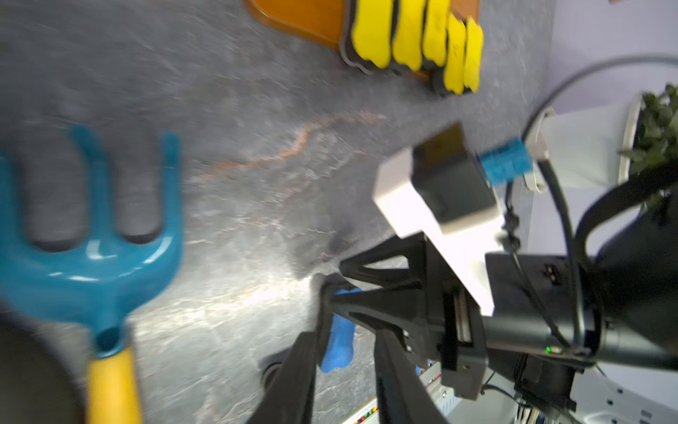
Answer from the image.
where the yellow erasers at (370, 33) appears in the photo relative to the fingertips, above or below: above
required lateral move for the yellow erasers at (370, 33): right
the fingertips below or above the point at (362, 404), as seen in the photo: above
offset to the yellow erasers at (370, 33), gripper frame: 2.2 cm to the right, 11.9 cm up, 16.0 cm forward
